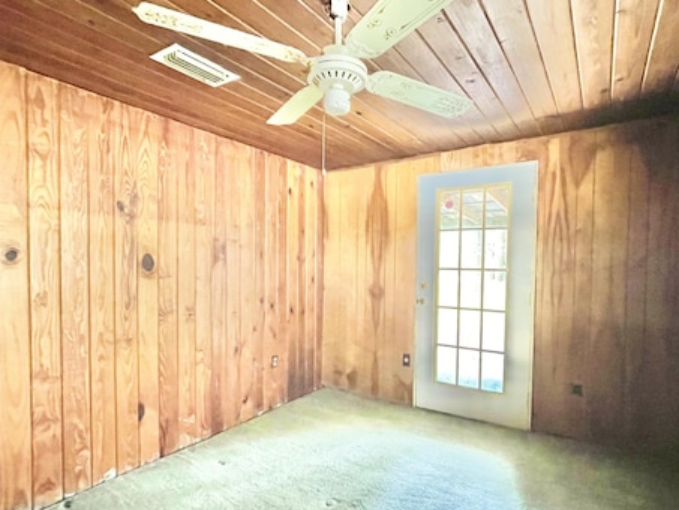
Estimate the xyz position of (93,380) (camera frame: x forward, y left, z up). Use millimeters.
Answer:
(2101, 1340, -699)

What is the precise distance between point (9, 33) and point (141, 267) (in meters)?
1.20

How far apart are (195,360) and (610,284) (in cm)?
287

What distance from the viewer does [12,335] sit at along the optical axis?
1.84 meters

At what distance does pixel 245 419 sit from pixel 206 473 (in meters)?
0.74

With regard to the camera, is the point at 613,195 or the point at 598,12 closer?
the point at 598,12

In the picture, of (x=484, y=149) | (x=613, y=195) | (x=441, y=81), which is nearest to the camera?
(x=441, y=81)

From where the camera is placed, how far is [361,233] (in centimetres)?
350

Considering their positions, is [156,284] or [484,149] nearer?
[156,284]

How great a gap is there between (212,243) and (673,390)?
3.18 metres

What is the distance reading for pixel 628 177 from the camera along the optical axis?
2.35m

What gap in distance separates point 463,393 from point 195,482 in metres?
1.99

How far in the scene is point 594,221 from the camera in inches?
96.6

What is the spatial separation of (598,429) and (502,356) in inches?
29.7

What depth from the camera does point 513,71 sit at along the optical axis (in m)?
1.77

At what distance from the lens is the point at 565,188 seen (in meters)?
2.56

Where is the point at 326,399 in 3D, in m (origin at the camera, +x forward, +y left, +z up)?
(3.35, 0.11, -1.34)

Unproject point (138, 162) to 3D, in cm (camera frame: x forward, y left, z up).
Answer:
(235, 118, 54)

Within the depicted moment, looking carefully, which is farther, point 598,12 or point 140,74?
point 140,74

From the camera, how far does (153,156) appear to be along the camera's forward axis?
2.42 meters

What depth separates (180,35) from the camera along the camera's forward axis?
1.58 m

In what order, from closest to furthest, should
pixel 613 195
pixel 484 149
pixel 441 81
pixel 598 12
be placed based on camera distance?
pixel 598 12, pixel 441 81, pixel 613 195, pixel 484 149

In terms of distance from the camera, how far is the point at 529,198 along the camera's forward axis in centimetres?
268
